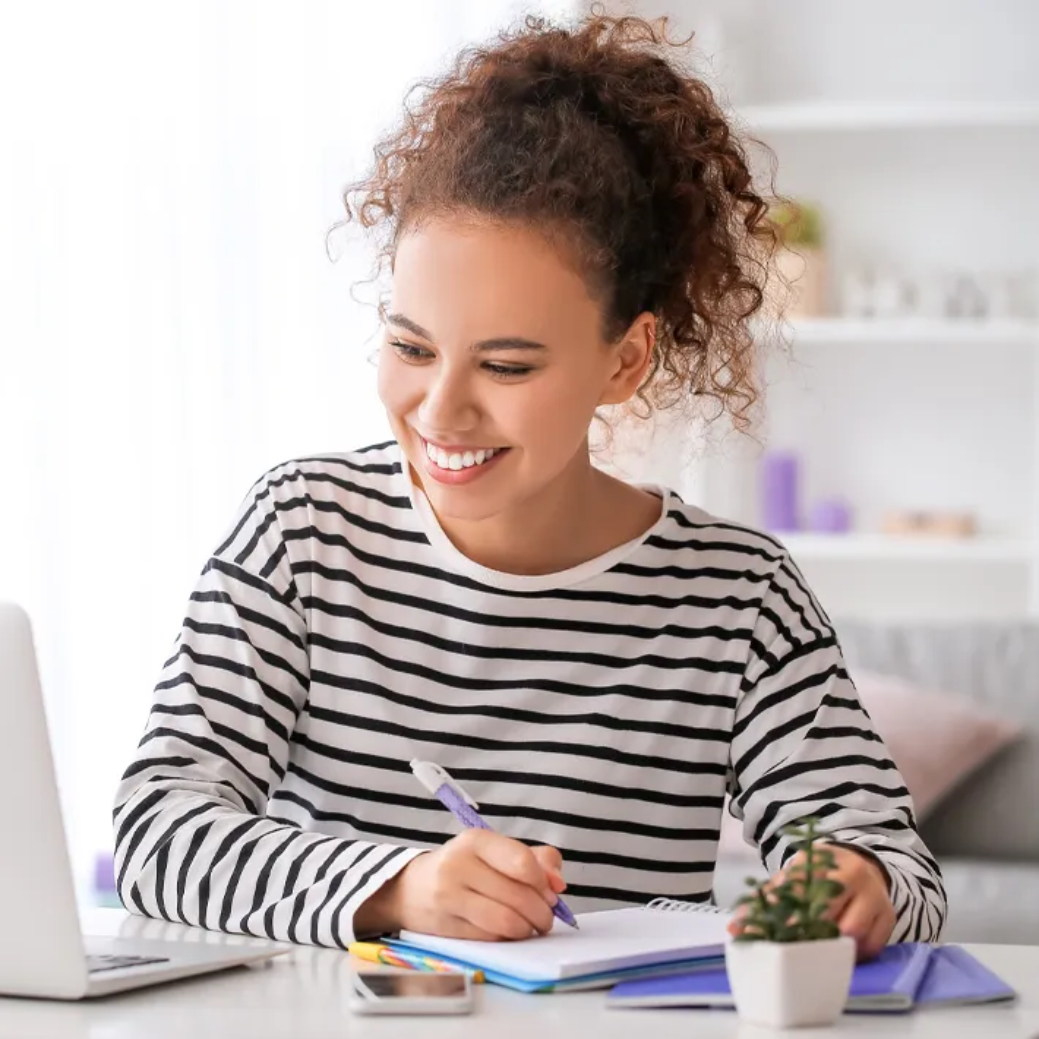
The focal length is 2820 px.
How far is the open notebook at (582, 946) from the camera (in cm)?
146.3
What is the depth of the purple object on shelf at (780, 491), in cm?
401.9
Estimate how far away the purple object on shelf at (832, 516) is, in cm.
399.1
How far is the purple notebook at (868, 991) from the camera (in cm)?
143.4
